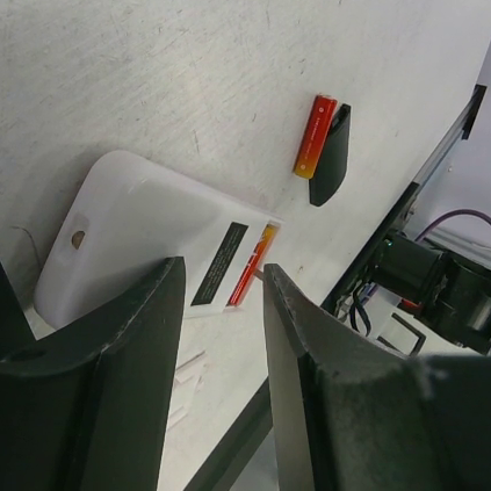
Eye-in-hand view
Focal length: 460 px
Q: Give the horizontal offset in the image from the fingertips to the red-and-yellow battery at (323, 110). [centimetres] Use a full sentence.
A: Laterally, the red-and-yellow battery at (323, 110) lies away from the gripper tips by 4.6 cm right.
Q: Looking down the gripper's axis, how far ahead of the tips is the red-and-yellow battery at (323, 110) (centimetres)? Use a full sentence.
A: To be level with the red-and-yellow battery at (323, 110), the gripper must still advance 10.5 cm.
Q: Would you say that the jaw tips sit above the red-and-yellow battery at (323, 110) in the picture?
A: No.
